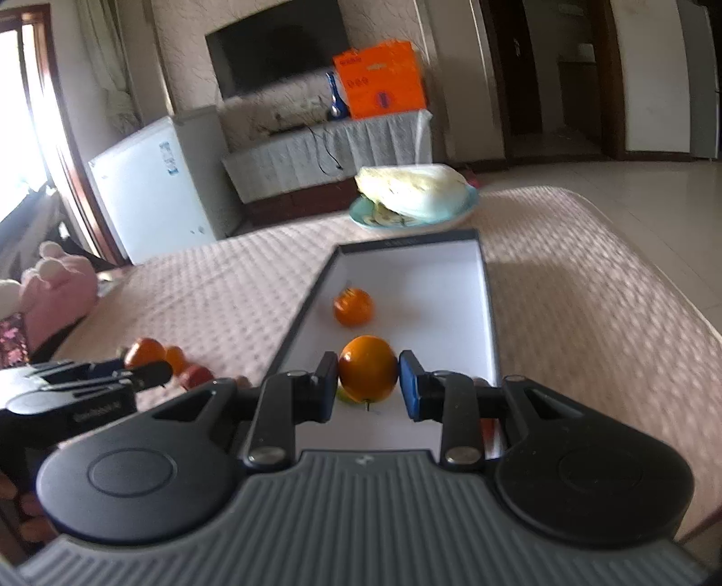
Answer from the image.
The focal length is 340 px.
Q1. If a torch held at the camera lights two identical objects, which ends up lit more strongly, the glossy orange persimmon-looking fruit seen at [354, 304] or the smooth orange fruit seen at [367, 363]?
A1. the smooth orange fruit

Q2. With only the camera's flash as light, would the smooth orange fruit seen at [367, 363] receive more flash light than the glossy orange persimmon-looking fruit seen at [354, 304]?
A2. yes

